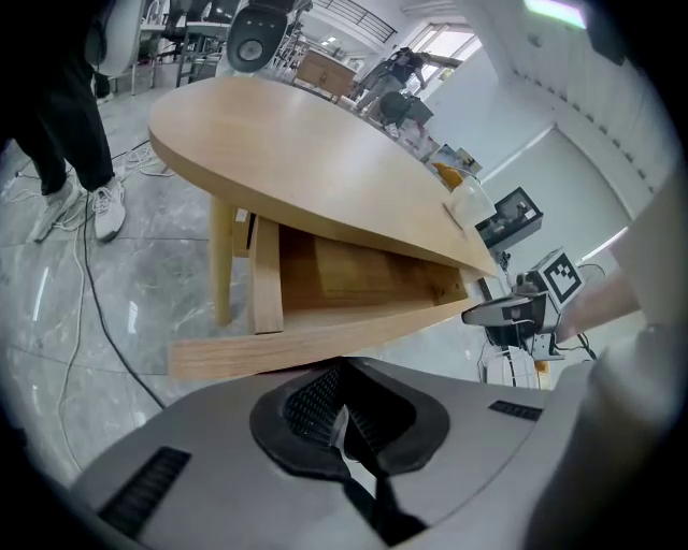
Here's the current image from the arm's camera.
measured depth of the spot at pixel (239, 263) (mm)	513
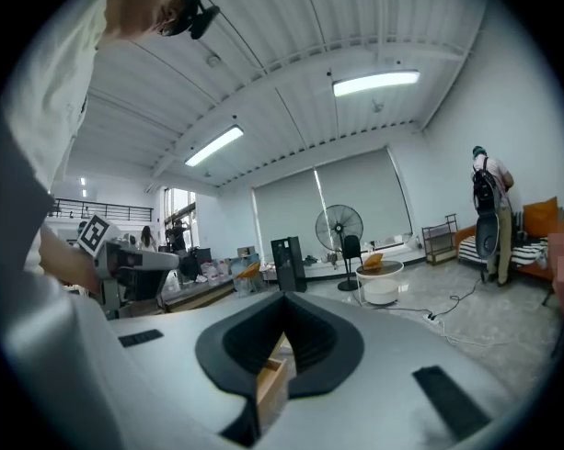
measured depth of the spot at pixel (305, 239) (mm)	3626
